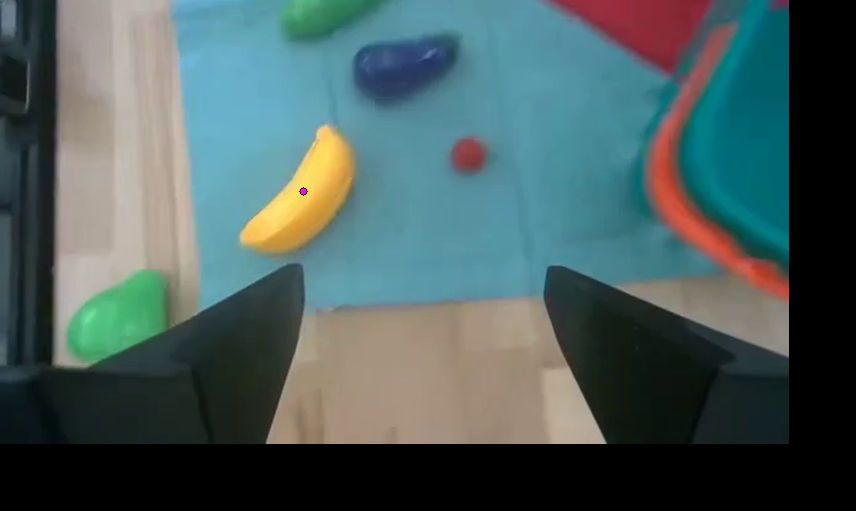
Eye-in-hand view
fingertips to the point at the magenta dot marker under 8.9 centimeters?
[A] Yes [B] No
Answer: [B]
